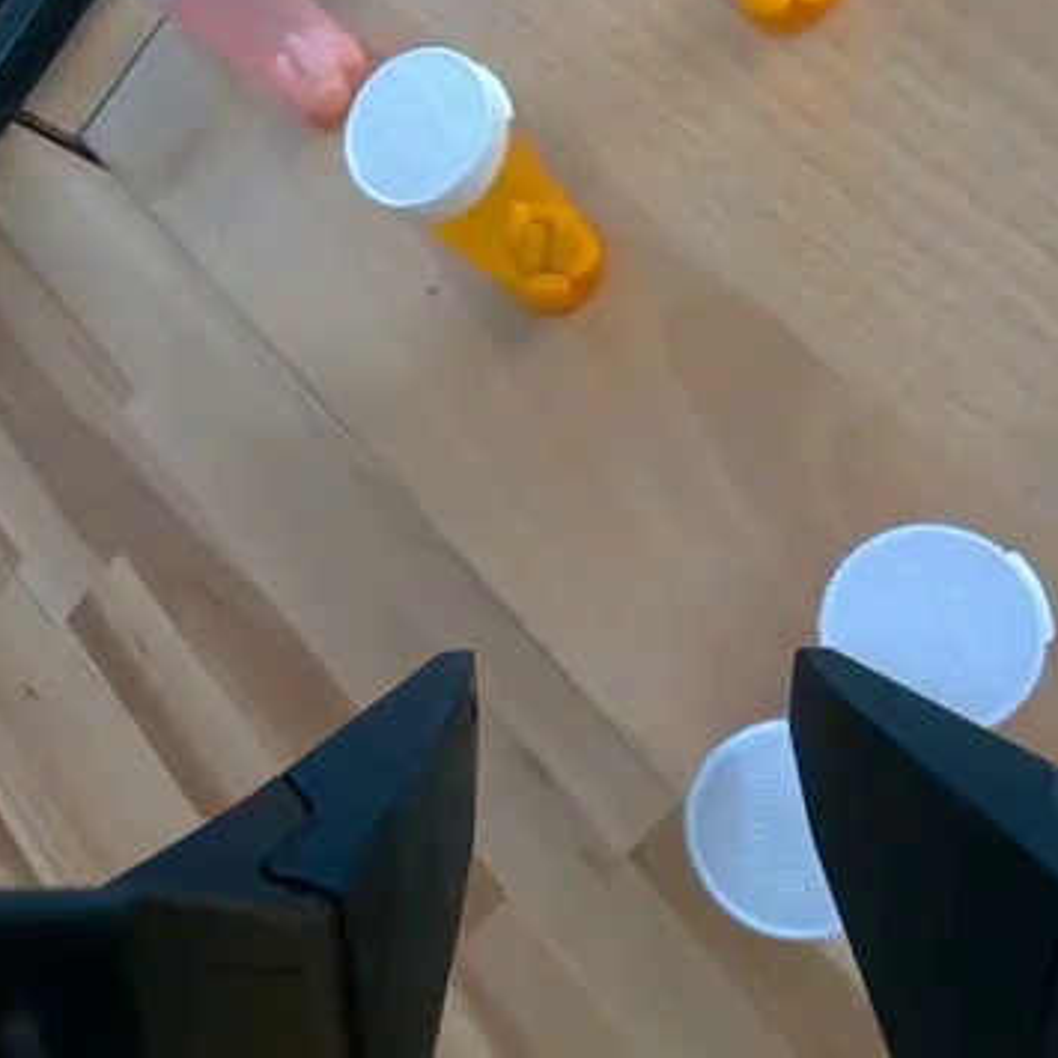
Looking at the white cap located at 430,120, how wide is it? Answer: 0.026 metres
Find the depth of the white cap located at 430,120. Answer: 0.149 metres
